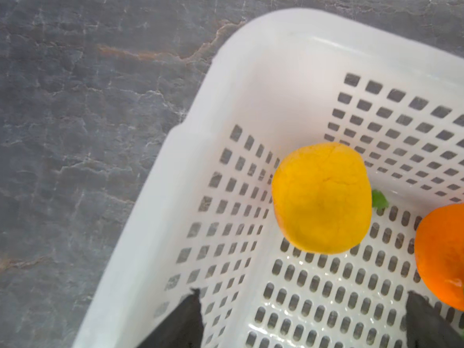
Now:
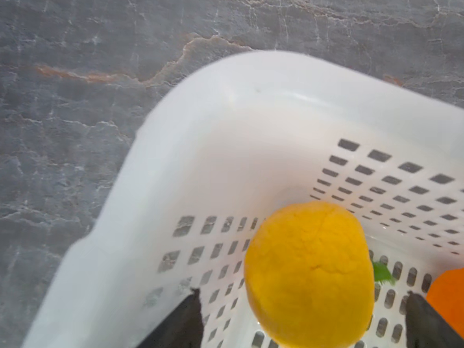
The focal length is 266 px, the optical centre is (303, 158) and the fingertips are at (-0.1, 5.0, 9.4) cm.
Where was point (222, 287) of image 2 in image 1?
[253, 207]
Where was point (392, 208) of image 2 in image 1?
[386, 146]
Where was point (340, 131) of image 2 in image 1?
[346, 65]
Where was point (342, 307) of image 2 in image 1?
[346, 208]
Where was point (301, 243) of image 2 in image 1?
[315, 164]
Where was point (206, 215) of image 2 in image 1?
[248, 133]
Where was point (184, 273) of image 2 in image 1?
[232, 176]
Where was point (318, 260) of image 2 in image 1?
[329, 174]
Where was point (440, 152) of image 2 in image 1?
[416, 75]
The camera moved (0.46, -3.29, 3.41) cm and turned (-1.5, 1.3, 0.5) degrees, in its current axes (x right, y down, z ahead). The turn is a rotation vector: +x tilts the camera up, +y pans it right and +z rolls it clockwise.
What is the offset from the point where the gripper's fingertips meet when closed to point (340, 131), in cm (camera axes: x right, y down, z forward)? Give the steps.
In image 1: (346, 65)
Lens distortion: small, but non-square pixels can throw off triangulation
Depth by eye ≈ 8.1 cm
Right of the camera = (x − centre x) × depth ÷ focal length = (340 − 303) × 8.1 ÷ 266 = 1.1 cm
Down from the camera = (y − centre y) × depth ÷ focal length = (131 − 158) × 8.1 ÷ 266 = -0.8 cm
From the fingertips = (right, down, depth) − fingertips = (1.1, -0.8, 8.1) − (-0.1, 5.0, 9.4) = (1.2, -5.8, -1.3) cm
Would the fingertips close on that exact spot? no
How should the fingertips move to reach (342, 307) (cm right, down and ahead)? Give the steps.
In image 1: (346, 208)
Lens distortion: small
With the camera's turn undone = (346, 208) rotated by (1.5, -1.3, -0.5) degrees = (340, 200)
Shift in y = 200 − 307 = -107 px
Pixels from centre = 200 − 158 = 42 px
Depth = (focal length × move down − pixels from centre × move ahead) ÷ shift = (266 × (-3.29) − 42 × 3.41) ÷ (-107) = (-875.14 − 143.22) ÷ (-107) = -1018.36 ÷ (-107) = 9.5 cm
Right of the camera ≈ 1.4 cm
Down from the camera ≈ 5.0 cm
From the fingertips = (right, down, depth) − fingertips = (1.4, 5.0, 9.5) − (-0.1, 5.0, 9.4) = (1.5, 0.0, 0.1) cm
Would the fingertips close on that exact spot? yes
